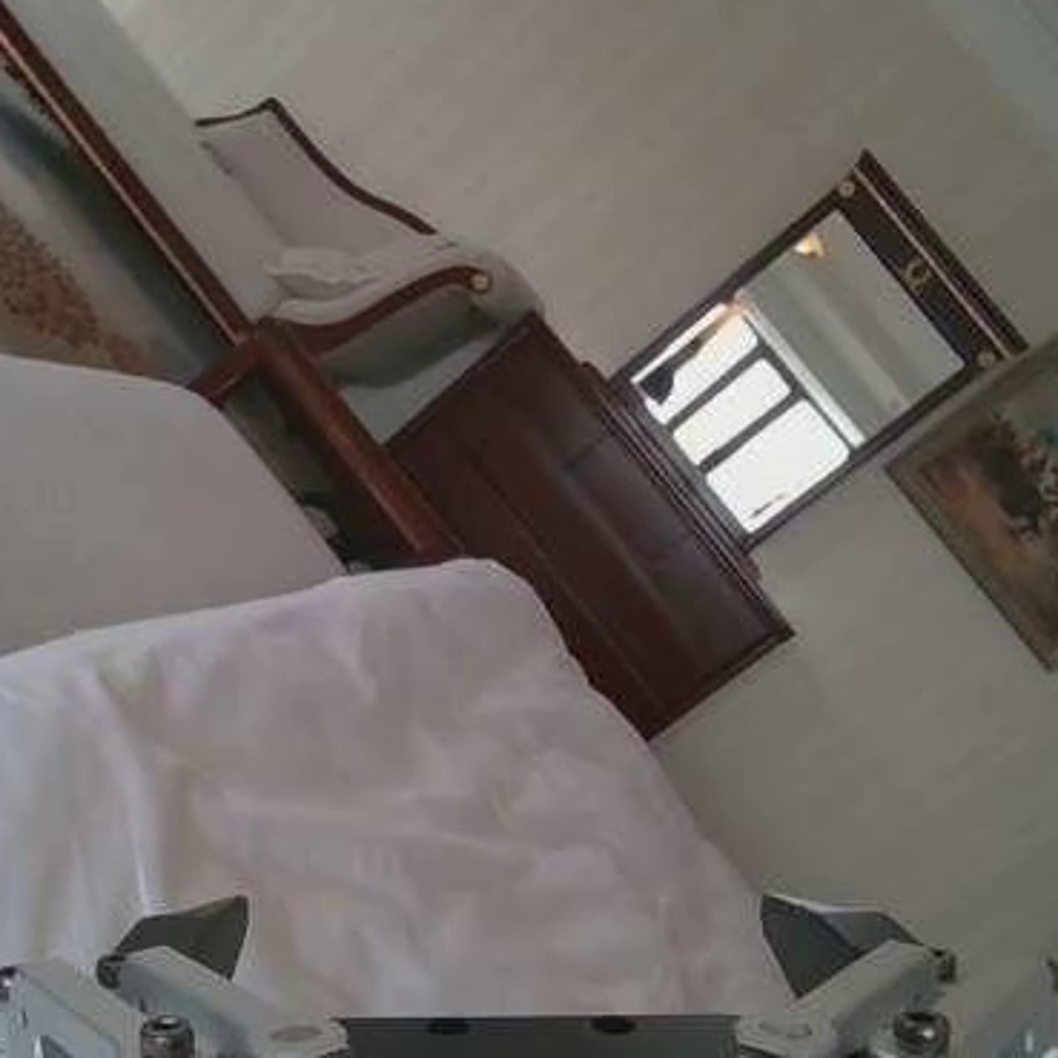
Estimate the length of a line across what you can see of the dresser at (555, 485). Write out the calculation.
Physical size: about 115.3 cm
Endpoints: (461, 380), (729, 678)
Size in pixels = sqrt((729 - 461)^2 + (678 - 380)^2) = 401 px
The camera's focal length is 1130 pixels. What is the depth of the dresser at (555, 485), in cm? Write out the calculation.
Depth = focal length * physical size / size in pixels = 1130 * 115.3 / 401 = 324.9 cm
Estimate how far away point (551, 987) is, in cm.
85.8
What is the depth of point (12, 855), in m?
0.440
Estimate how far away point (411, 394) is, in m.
3.572
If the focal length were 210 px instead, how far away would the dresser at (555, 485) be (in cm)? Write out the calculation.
Depth = focal length * physical size / size in pixels = 210 * 115.3 / 401 = 60.4 cm
